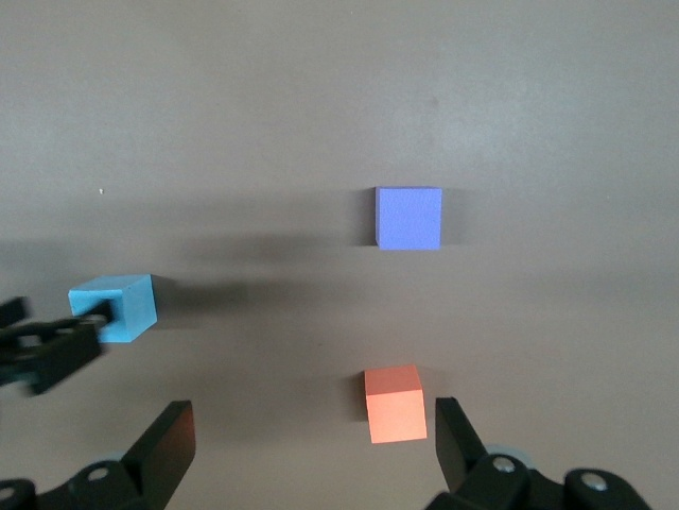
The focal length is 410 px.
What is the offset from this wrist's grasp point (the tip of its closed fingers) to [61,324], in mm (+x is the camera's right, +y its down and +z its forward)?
(-231, -1, 186)

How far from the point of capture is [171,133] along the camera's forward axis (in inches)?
17.33

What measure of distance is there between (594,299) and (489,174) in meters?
0.19

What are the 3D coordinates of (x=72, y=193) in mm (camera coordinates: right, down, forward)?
(-301, -70, 454)

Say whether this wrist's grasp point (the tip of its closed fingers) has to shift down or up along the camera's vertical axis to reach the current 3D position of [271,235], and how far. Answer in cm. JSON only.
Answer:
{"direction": "up", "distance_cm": 8.4}

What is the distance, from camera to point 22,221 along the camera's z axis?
1.514ft

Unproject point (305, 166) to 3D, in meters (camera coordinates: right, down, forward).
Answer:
(-0.040, -0.098, 0.446)

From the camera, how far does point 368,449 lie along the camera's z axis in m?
0.52

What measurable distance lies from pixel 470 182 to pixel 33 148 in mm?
478

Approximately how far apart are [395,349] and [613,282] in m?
0.26

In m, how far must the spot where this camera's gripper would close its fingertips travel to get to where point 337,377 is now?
0.35

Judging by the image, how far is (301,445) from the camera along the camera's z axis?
0.52 m

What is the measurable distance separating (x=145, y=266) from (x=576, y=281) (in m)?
0.50

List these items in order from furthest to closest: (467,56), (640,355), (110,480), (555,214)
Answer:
(640,355)
(555,214)
(467,56)
(110,480)

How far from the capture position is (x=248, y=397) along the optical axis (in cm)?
50.8

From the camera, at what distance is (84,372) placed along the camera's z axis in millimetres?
502

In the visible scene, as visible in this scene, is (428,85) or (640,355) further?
(640,355)

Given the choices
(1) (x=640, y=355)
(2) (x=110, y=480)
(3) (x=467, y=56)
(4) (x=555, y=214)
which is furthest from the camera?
(1) (x=640, y=355)

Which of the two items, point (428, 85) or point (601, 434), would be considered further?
point (601, 434)

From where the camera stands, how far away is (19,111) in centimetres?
43.6

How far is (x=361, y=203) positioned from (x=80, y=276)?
13.33 inches

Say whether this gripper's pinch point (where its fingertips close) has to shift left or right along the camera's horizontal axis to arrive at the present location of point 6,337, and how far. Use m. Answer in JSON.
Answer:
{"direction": "left", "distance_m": 0.254}

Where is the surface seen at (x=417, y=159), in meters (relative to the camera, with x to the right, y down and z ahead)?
(0.081, -0.104, 0.442)

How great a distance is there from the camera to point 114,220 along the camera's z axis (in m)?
0.46

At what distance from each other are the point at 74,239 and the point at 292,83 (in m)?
0.30

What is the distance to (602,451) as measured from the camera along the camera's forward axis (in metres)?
0.52

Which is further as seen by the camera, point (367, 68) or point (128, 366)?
point (128, 366)
